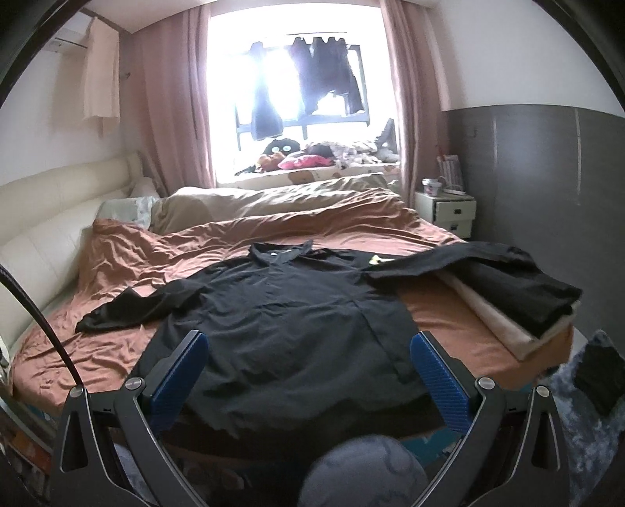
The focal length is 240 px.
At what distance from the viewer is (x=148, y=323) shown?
0.444 m

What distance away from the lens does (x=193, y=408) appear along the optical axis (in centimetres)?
22.4

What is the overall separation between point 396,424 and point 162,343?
0.362m

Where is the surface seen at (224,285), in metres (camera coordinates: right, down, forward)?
(-0.189, 0.058, 0.521)

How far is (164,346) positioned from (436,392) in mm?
390

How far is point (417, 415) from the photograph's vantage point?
0.655 ft

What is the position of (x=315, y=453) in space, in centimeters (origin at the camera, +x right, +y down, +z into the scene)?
(0.5, 19.1, 18.6)

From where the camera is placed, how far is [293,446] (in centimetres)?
19.4

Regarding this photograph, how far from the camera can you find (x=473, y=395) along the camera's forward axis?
0.192ft

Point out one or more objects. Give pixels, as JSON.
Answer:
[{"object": "beige duvet", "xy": [266, 199]}, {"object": "rug", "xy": [577, 424]}, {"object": "white nightstand", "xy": [445, 211]}, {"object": "large black shirt", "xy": [281, 320]}]

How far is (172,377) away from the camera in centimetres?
7.5

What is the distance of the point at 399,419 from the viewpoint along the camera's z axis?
0.201 m

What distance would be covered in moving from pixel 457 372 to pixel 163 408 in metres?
0.107

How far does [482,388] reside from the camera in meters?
0.060
